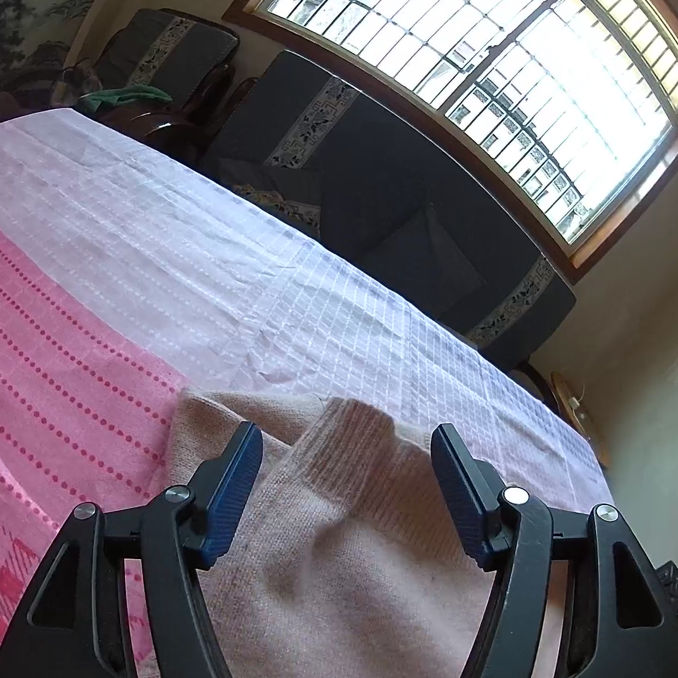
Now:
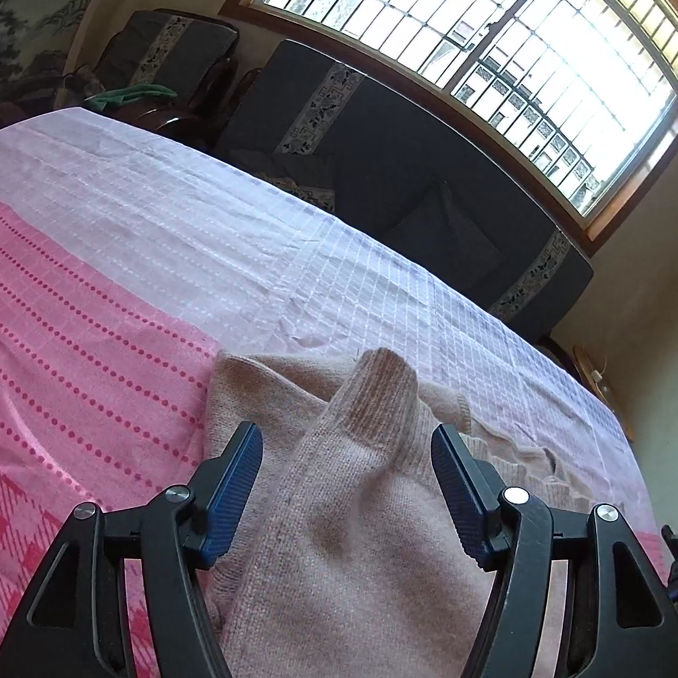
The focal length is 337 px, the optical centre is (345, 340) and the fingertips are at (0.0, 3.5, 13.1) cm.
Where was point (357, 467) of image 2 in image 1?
[315, 518]
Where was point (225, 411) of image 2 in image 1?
[186, 452]
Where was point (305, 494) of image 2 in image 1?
[262, 542]
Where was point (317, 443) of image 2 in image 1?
[277, 490]
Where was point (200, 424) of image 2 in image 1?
[162, 461]
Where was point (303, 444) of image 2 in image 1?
[263, 490]
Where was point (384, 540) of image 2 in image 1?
[337, 583]
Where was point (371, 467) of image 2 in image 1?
[328, 518]
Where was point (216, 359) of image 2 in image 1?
[179, 398]
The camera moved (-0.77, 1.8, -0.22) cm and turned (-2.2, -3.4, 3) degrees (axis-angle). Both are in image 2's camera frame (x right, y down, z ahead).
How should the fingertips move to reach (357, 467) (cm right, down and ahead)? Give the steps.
In image 1: (315, 518)
Lens distortion: too large to triangulate
Depth by eye ≈ 14.3 cm
Right of the camera ≈ 0.5 cm
Down from the camera ≈ 5.7 cm
From the fingertips = (right, down, depth) - fingertips = (0.5, 5.7, 14.3) - (0.0, 3.5, 13.1) = (0.5, 2.2, 1.2) cm
Between the fingers? no
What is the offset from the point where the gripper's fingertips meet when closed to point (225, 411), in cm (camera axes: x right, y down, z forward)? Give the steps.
In image 1: (186, 452)
Lens distortion: too large to triangulate
Depth by eye ≈ 15.0 cm
Right of the camera ≈ -5.7 cm
Down from the camera ≈ 3.4 cm
From the fingertips = (right, down, depth) - fingertips = (-5.7, 3.4, 15.0) - (0.0, 3.5, 13.1) = (-5.7, -0.1, 1.9) cm
Between the fingers? no
